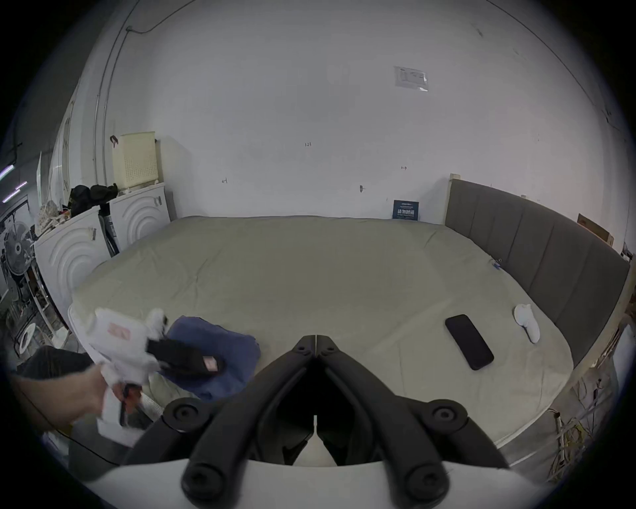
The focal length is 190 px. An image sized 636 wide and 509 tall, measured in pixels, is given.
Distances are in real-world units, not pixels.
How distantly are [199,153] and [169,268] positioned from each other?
108.0cm

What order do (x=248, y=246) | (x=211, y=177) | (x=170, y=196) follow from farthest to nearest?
1. (x=170, y=196)
2. (x=211, y=177)
3. (x=248, y=246)

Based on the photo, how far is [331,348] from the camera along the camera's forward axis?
0.301 ft

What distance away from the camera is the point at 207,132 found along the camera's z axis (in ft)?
3.52

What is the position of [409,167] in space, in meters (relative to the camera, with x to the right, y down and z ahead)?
(0.587, -0.563, 1.035)

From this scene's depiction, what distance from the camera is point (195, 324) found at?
0.28 m

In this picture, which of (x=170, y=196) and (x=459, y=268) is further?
(x=170, y=196)

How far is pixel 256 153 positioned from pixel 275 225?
22.13 inches

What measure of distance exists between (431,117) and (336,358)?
1407 mm

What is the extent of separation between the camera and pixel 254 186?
123.4 cm

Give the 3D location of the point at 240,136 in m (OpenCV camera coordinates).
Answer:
(-0.539, -0.828, 1.078)

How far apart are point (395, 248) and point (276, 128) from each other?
1.04 metres

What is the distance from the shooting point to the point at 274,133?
1.05m

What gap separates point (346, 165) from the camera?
1.10m

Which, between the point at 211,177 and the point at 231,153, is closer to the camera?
the point at 231,153

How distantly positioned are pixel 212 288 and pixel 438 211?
137.4 centimetres

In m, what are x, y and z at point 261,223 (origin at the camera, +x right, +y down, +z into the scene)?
(-0.334, -0.183, 1.071)

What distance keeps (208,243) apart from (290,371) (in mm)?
905

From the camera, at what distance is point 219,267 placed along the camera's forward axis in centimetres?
60.6

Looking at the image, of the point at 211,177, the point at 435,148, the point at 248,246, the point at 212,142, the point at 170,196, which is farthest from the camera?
the point at 170,196

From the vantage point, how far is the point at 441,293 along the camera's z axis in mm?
454

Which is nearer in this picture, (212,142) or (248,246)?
(248,246)

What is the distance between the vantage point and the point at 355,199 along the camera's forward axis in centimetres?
118.6
